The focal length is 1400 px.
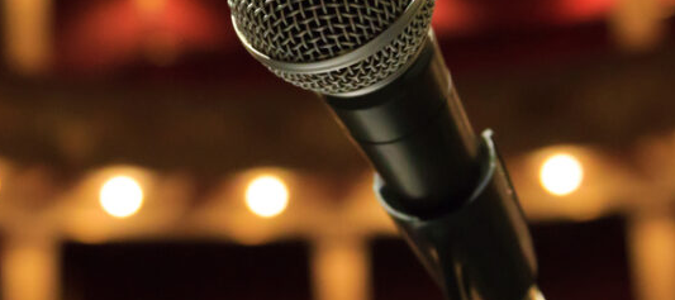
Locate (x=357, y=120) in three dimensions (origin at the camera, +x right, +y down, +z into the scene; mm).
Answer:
(21, -31, 1477)

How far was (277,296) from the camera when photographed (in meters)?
16.0

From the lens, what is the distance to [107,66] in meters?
16.3

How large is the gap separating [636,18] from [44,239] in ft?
21.9

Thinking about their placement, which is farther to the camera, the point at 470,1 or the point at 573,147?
the point at 470,1

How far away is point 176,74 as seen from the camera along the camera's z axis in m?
15.2

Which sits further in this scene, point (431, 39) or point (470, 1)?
point (470, 1)

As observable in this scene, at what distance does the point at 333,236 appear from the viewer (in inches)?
582

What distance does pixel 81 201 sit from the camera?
1417 cm

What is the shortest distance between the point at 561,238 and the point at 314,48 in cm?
1449

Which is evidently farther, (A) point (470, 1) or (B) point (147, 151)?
(A) point (470, 1)

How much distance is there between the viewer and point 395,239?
15964 millimetres

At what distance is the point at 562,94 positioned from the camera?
1378 cm

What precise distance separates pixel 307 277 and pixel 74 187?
3.37 metres

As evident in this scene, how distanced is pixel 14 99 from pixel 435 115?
1265cm

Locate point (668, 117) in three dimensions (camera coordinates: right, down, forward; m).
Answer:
(3.09, -0.31, 13.29)

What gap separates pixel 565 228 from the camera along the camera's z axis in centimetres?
1565

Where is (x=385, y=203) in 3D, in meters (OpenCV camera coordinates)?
(0.06, 0.06, 1.64)

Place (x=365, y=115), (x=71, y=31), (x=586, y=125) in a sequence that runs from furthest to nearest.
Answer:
(x=71, y=31) > (x=586, y=125) > (x=365, y=115)

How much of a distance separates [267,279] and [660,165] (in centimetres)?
474

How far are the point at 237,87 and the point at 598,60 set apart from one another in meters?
3.56

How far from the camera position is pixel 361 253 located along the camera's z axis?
1483 centimetres

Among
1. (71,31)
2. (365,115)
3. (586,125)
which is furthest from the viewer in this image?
(71,31)
